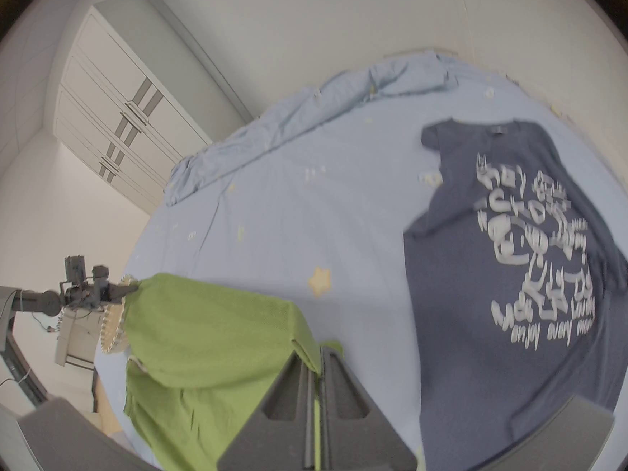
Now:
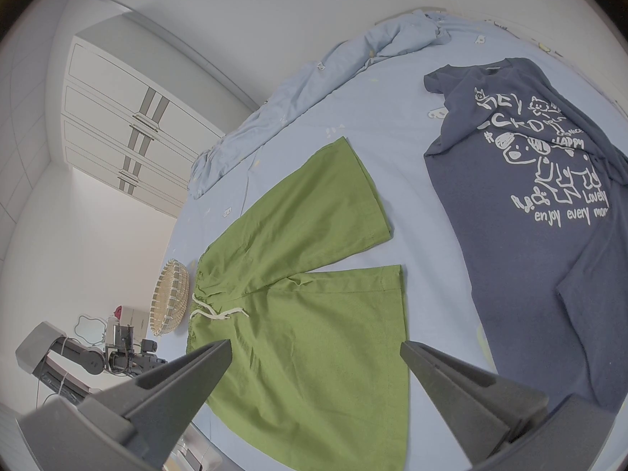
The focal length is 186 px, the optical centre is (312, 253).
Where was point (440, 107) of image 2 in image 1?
[433, 169]
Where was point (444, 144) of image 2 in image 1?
[430, 224]
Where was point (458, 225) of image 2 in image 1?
[424, 335]
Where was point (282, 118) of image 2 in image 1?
[266, 142]
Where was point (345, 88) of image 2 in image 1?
[337, 123]
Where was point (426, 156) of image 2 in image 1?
[406, 235]
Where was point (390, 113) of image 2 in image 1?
[377, 166]
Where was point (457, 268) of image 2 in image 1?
[410, 385]
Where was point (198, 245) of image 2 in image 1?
[158, 263]
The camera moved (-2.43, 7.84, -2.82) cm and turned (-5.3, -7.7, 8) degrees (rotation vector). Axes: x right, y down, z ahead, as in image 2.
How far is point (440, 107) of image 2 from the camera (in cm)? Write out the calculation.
Same point in image 1: (433, 169)
Lens distortion: too large to triangulate
Depth by eye ≈ 23.1 cm
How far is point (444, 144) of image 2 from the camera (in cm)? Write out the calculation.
Same point in image 1: (430, 224)
Lens distortion: too large to triangulate
Depth by eye ≈ 20.0 cm
